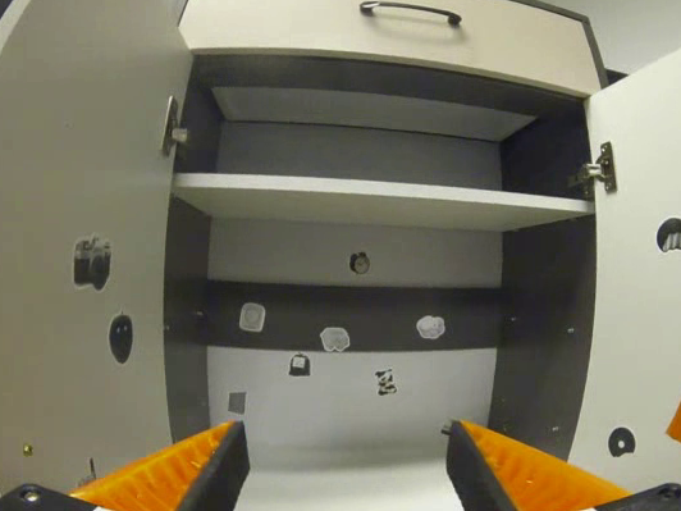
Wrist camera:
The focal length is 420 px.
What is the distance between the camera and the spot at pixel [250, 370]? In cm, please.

about 17.9 cm

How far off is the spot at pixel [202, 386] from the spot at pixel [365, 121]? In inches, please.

about 6.2 in

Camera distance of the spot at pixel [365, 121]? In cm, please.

about 18.3 cm

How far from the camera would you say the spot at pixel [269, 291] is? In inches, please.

about 7.2 in

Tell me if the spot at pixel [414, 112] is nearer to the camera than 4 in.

nope

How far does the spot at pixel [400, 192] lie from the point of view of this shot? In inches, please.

about 4.4 in

